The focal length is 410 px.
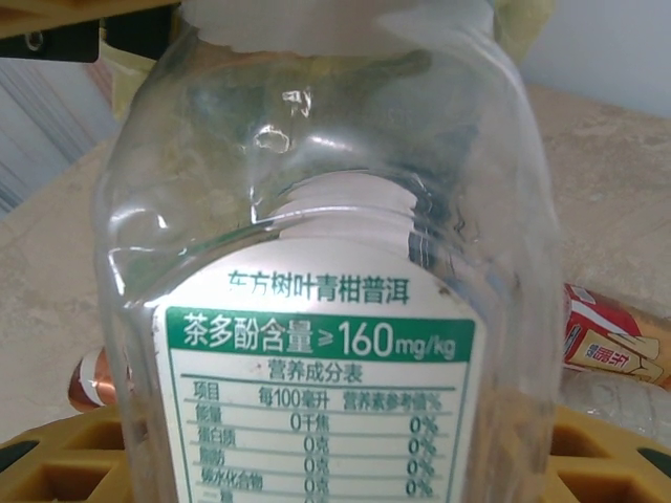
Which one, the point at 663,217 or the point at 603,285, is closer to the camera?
the point at 603,285

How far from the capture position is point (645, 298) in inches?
14.59

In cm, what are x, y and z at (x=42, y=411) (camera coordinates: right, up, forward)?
(-27.7, -15.5, 39.0)

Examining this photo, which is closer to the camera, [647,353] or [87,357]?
[647,353]

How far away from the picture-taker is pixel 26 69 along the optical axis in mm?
565

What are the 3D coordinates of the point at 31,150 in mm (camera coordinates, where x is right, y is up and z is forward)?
(-451, 148, 613)

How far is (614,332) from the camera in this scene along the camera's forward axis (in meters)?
0.296

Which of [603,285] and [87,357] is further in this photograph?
[603,285]

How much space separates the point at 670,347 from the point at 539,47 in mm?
408

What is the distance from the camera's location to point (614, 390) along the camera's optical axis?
27.8 centimetres

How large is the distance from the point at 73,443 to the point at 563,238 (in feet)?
1.476

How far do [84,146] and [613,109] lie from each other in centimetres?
77.1

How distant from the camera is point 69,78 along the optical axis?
24.02 inches

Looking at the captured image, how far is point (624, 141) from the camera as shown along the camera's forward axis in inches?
18.75

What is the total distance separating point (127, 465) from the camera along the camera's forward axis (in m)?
0.059

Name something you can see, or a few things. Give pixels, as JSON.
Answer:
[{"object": "clear bottle", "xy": [316, 189]}]

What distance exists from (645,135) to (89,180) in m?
0.712

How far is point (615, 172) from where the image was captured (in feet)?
1.488
